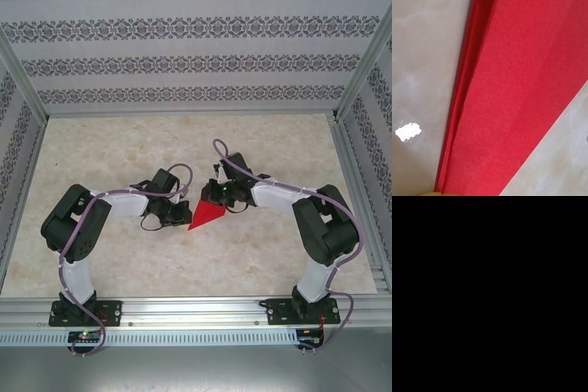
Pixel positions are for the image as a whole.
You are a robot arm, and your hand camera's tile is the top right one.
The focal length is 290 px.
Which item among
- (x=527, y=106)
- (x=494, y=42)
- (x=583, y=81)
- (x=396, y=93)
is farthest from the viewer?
(x=583, y=81)

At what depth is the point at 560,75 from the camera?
0.128m

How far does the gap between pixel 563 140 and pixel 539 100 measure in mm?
33

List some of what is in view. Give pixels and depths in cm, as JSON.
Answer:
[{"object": "folded paper", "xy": [540, 47], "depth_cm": 11.2}]

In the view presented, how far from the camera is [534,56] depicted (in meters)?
0.110

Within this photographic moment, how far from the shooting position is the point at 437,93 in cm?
8.2

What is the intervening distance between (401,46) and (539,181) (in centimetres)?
9.6

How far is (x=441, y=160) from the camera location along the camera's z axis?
0.089 metres

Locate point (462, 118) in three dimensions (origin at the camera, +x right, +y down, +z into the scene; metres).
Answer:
(-0.009, 0.006, 0.090)

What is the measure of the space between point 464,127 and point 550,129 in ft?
0.175

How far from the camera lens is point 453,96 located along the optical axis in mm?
86

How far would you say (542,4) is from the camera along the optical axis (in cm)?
10.6

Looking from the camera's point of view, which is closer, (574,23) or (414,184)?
(414,184)

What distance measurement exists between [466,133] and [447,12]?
38 mm

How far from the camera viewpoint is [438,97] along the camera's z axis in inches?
3.25

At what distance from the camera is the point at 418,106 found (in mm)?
78

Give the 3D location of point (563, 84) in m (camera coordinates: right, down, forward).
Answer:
(0.030, -0.006, 0.131)

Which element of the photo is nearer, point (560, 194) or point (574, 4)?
point (574, 4)
